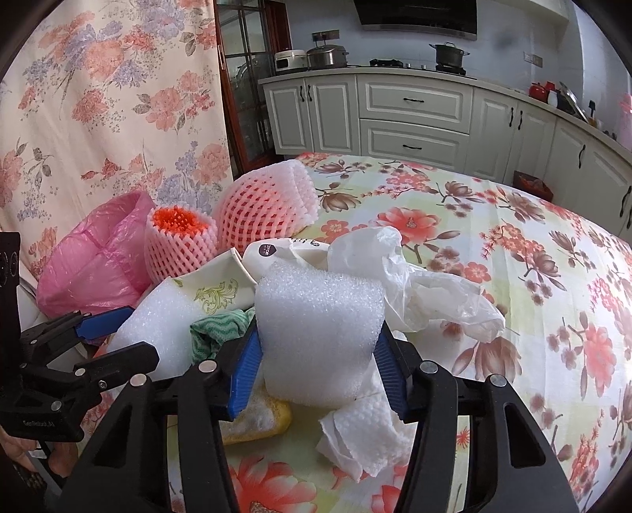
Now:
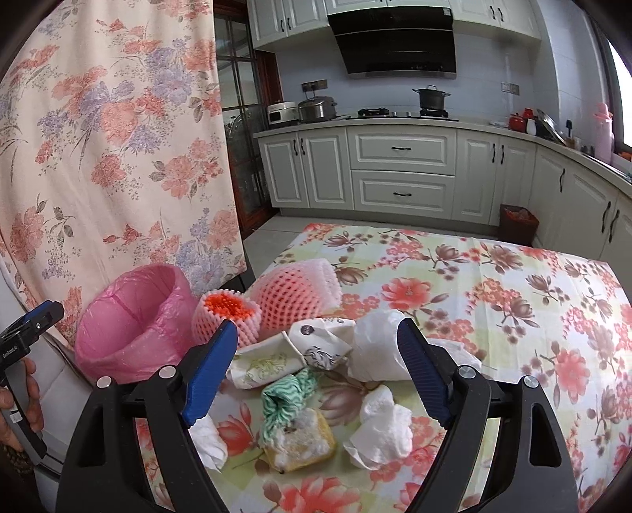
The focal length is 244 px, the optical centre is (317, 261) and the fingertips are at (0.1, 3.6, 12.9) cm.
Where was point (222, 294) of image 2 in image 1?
[174, 209]
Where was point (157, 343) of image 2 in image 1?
[105, 271]
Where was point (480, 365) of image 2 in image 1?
[504, 322]
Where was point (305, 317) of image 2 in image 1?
[269, 236]
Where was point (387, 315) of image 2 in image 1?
[376, 231]
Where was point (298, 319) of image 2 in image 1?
[261, 237]
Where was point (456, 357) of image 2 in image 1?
[472, 305]
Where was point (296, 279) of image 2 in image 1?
[259, 186]
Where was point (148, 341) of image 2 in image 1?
[95, 269]
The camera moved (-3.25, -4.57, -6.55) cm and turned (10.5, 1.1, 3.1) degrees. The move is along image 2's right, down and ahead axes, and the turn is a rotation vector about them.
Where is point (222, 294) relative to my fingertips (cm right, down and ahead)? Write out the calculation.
In image 1: (174, 209)
Lens distortion: too large to triangulate
Estimated depth ~ 27.5 cm
Right of the camera ~ -11.4 cm
Down from the camera ~ 4.1 cm
Offset = (right, down, depth) - fingertips = (-11.4, 4.1, 27.5) - (0.1, 3.6, 12.9) = (-11.5, 0.5, 14.6) cm
Between the fingers? no
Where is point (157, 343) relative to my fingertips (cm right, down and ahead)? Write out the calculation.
In image 1: (105, 271)
Lens distortion: too large to triangulate
Estimated depth ~ 24.6 cm
Right of the camera ~ -20.1 cm
Down from the camera ~ 10.4 cm
Offset = (right, down, depth) - fingertips = (-20.1, 10.4, 24.6) - (0.1, 3.6, 12.9) = (-20.2, 6.8, 11.7) cm
Between the fingers? no
